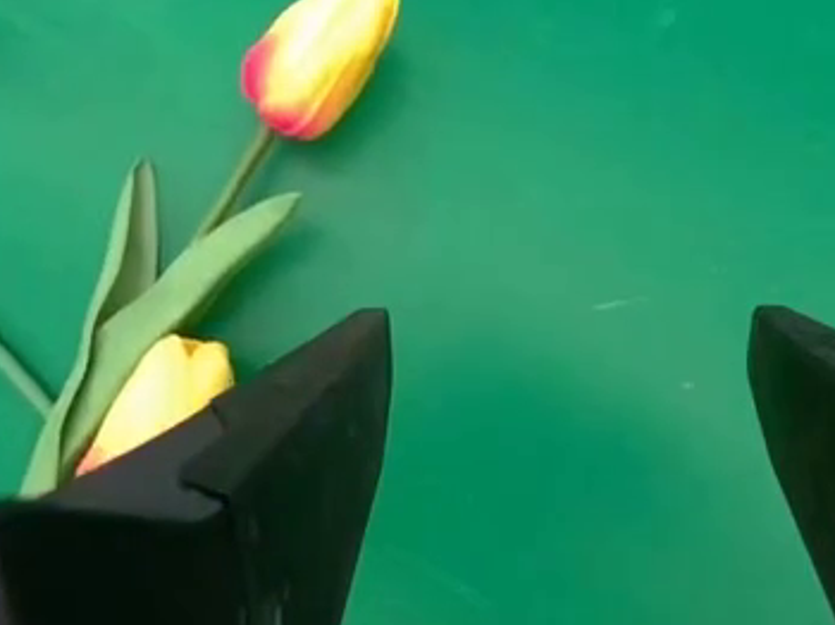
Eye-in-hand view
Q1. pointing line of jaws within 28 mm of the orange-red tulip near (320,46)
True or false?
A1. False.

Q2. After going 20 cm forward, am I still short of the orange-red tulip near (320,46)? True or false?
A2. False.

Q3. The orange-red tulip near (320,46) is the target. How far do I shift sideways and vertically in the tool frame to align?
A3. Left 57 mm, up 25 mm.

